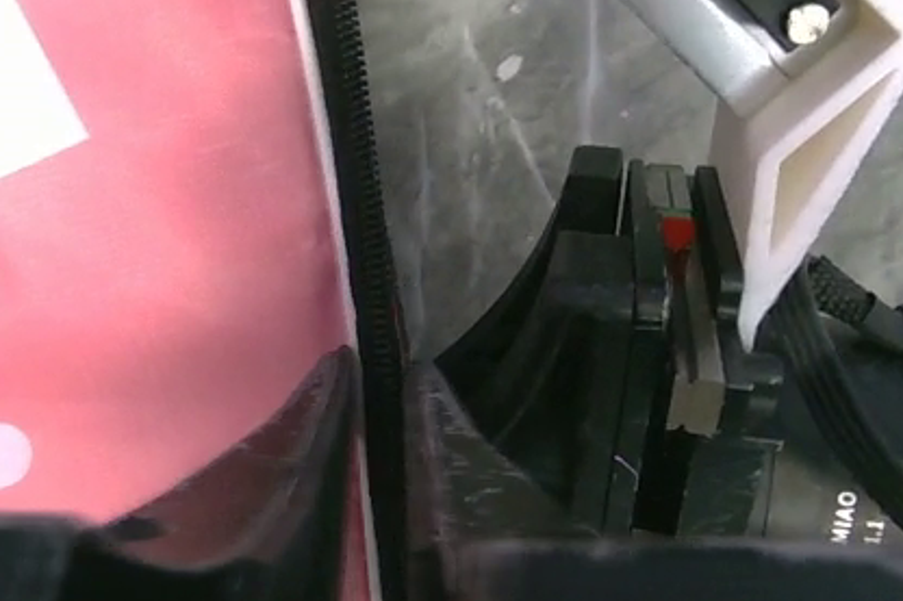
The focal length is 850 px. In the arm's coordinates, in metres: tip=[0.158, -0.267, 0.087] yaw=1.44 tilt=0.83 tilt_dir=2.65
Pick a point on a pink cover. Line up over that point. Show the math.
Pink cover: at (33, 246)
Where the gripper would land: (379, 372)
Error right in the image ≈ -0.057 m
Error up in the image ≈ 0.022 m
Image right, in the arm's axes = (cos(yaw), sin(yaw)) = (cos(1.44), sin(1.44)) = (0.130, 0.991)
Image up, in the arm's axes = (-sin(yaw), cos(yaw)) = (-0.991, 0.130)
Move = error right × image right + error up × image up = -0.057 × (0.130, 0.991) + 0.022 × (-0.991, 0.130) = (-0.029, -0.054) m
Target = tip + move = (0.158, -0.267) + (-0.029, -0.054) = (0.129, -0.321) m
Length of the move = √((-0.029)² + (-0.054)²) = 0.061 m
Lined up already (within 0.02 m)? 0.061 ≥ 0.02, so no
